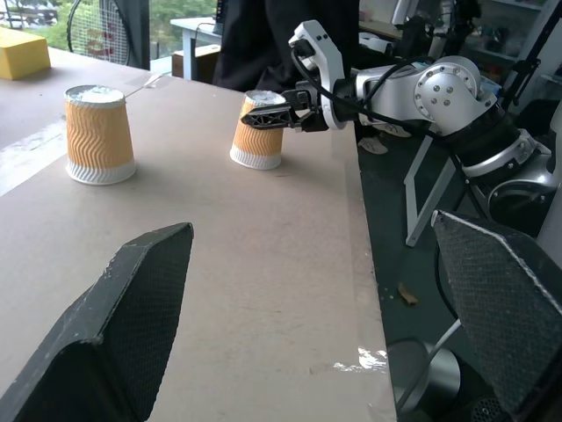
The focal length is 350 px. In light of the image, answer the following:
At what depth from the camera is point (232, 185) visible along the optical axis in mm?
405

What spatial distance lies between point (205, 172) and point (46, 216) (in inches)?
6.71

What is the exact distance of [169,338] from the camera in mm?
79

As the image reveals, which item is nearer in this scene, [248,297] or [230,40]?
[248,297]

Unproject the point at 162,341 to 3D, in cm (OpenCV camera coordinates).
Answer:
(-2.6, 2.8, 7.5)

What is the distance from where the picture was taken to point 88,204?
1.080 ft

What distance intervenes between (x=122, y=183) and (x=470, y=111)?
348 millimetres

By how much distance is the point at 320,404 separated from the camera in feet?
0.707

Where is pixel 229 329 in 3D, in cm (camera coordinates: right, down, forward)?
(-3.6, 8.5, 24.8)

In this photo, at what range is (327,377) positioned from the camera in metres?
0.232

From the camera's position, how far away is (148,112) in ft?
1.710

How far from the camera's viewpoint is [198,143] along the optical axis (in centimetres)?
47.3

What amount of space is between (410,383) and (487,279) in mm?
332

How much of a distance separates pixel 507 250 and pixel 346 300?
233 millimetres

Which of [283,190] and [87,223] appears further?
[283,190]

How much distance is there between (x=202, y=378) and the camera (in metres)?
0.215

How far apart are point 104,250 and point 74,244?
0.025 m

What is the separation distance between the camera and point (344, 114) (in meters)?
0.365

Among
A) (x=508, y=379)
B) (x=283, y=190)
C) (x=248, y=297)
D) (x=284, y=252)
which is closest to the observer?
(x=508, y=379)

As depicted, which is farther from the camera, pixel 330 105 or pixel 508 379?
pixel 330 105

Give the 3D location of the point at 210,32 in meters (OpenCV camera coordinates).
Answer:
(-0.260, -0.662, 1.284)

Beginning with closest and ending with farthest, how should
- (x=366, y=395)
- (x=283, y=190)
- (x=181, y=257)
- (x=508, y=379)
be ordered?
(x=508, y=379), (x=181, y=257), (x=366, y=395), (x=283, y=190)

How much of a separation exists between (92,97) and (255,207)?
0.192 metres
